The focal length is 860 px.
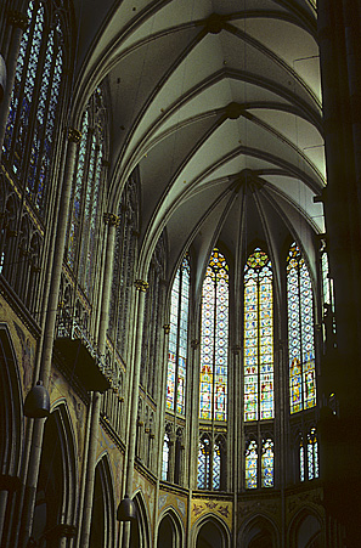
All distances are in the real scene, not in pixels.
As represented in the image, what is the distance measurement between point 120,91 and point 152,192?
4.61 m

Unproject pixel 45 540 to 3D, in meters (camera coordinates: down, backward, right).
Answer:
(6.32, -20.14, -3.20)

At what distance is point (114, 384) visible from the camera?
981 inches

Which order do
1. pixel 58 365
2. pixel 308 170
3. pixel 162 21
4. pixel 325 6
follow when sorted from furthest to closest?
pixel 308 170 → pixel 162 21 → pixel 58 365 → pixel 325 6

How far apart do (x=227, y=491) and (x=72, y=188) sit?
45.4 ft

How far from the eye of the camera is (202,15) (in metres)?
24.5

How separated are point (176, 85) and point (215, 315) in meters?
10.2

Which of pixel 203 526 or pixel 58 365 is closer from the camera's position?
pixel 58 365

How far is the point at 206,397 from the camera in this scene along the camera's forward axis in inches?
1240

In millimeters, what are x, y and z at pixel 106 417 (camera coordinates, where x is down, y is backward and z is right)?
(3951, -23470, -2044)

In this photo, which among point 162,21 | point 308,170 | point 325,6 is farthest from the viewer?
point 308,170

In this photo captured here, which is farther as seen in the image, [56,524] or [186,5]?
[186,5]

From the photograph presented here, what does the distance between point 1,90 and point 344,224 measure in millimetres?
4144

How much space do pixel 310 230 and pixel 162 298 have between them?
236 inches

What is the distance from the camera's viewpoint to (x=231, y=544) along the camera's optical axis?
28.8m

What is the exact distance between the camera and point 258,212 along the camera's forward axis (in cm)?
3258

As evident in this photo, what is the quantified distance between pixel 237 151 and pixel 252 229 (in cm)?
447

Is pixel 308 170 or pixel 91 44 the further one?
pixel 308 170

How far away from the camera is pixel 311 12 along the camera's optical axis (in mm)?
21425

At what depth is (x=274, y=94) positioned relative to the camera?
87.3 feet

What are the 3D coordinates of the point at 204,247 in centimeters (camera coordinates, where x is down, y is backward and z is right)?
(-103, -3314, 93)

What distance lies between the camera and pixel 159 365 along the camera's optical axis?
1175 inches

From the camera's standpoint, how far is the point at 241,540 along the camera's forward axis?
28858mm
